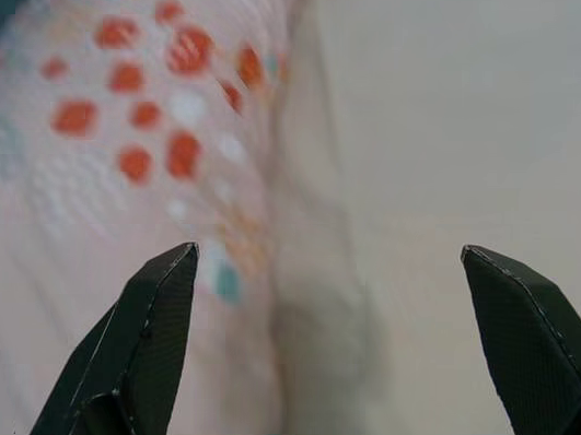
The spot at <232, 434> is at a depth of 24.0 cm.
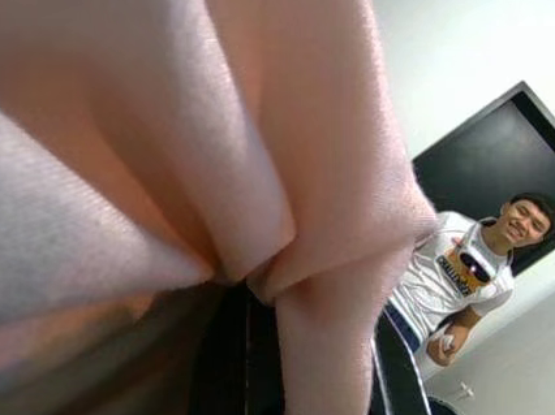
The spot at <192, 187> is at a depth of 6.8 cm.
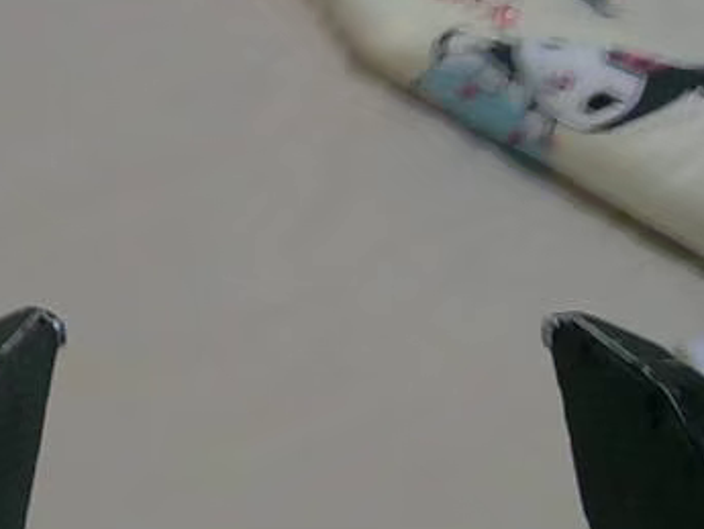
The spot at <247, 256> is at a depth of 54.1 cm.
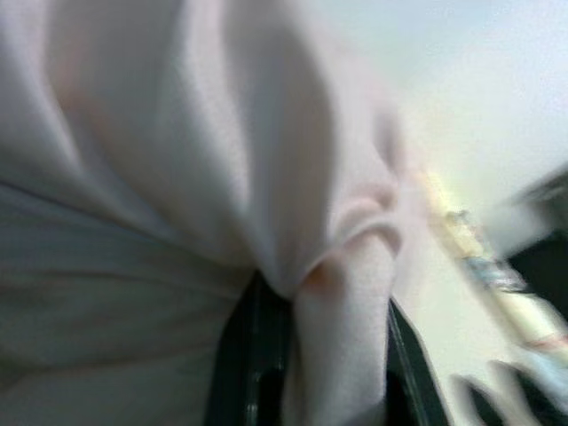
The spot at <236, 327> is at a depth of 7.1 cm.
